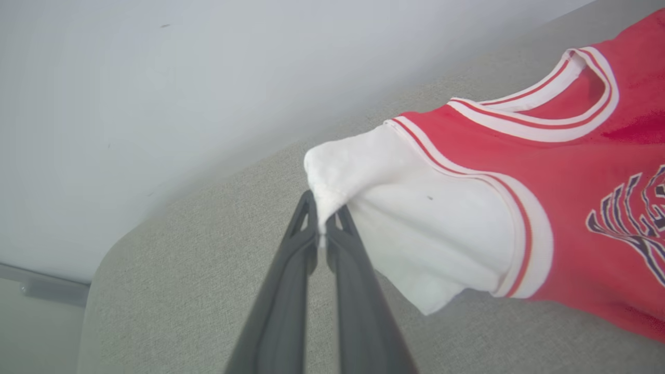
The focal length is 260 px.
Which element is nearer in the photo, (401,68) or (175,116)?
(175,116)

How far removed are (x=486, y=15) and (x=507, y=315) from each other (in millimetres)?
536

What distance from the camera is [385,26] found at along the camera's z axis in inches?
17.26

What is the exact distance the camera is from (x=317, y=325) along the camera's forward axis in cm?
22.7

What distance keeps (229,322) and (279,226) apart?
0.358ft

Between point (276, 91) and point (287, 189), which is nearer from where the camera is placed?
point (287, 189)

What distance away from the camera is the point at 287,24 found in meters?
0.39

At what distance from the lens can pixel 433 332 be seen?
206mm

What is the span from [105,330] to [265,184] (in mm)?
256

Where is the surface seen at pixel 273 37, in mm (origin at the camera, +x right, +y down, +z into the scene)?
(-92, -227, 399)

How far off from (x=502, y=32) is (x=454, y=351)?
61.0 centimetres

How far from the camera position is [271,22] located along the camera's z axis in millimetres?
383

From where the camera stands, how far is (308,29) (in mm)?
406

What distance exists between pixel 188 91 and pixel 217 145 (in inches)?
4.93

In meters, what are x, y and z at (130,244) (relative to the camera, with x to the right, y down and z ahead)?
(-0.292, 0.095, 0.359)

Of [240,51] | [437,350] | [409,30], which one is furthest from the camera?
[409,30]

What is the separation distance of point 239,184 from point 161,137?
199 millimetres

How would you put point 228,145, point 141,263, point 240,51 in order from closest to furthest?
point 141,263, point 240,51, point 228,145

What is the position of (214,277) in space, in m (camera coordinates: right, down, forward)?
(-0.132, 0.110, 0.283)

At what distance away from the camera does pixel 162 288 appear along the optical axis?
11.57 inches

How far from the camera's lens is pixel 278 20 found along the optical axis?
38.4 centimetres

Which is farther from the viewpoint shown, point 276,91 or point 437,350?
point 276,91

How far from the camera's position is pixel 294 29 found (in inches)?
15.74
